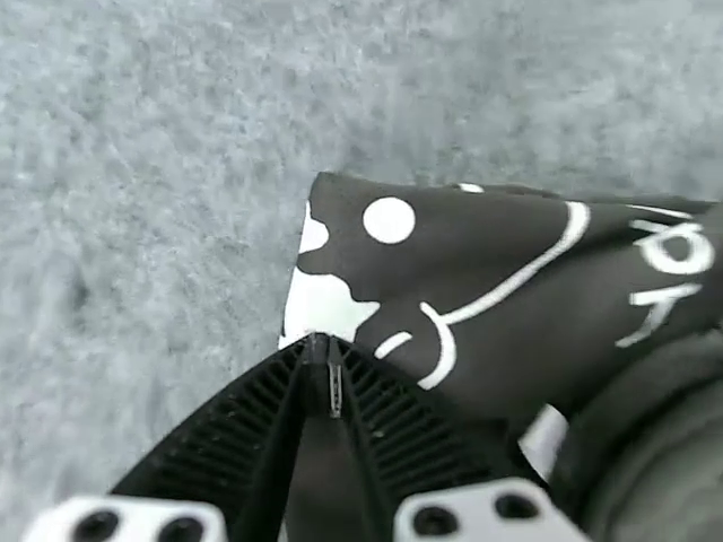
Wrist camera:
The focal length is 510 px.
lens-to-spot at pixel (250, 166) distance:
136 mm
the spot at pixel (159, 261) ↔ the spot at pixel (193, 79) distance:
48 mm
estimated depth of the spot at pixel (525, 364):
135 mm
